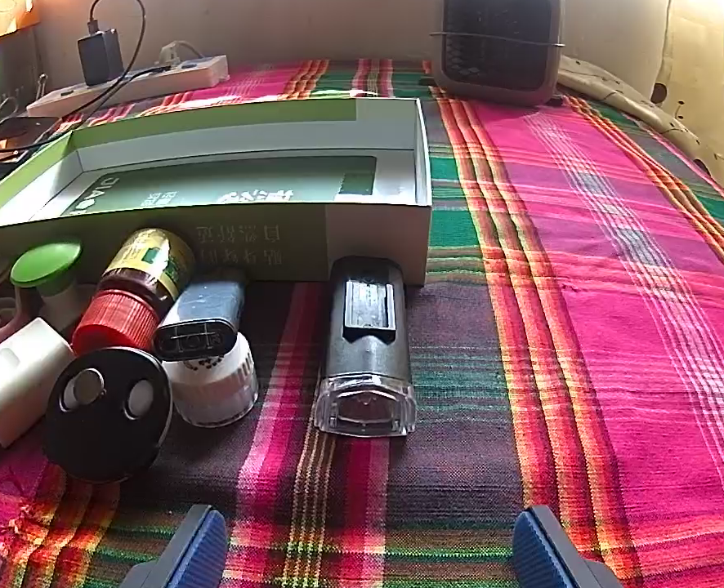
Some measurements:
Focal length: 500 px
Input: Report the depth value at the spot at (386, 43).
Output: 60 cm, roughly.
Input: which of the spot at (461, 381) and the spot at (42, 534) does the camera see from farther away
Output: My answer is the spot at (461, 381).
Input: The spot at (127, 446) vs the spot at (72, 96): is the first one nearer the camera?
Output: yes
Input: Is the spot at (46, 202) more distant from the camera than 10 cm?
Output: yes
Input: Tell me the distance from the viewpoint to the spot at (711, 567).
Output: Roughly 10 cm.
